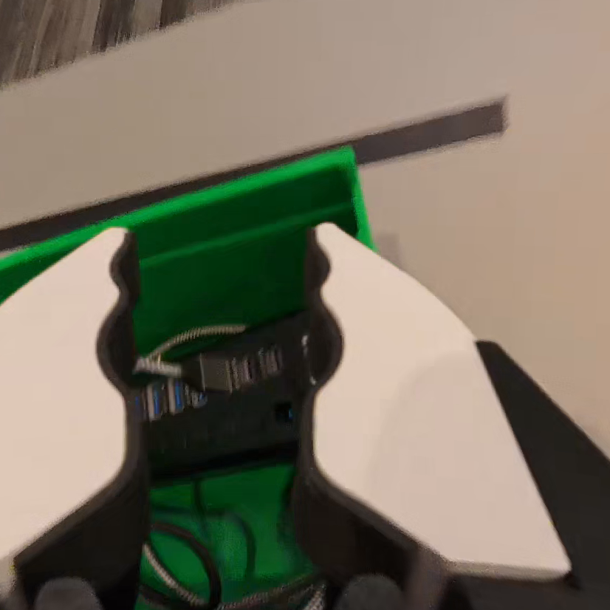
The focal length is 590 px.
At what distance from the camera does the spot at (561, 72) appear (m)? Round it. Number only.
0.33
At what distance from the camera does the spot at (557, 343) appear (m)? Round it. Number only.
0.27
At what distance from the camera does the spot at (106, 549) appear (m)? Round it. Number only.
0.07
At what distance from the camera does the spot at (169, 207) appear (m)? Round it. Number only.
0.23
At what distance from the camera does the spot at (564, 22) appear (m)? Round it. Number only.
0.34
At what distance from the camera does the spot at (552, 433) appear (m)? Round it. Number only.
0.08
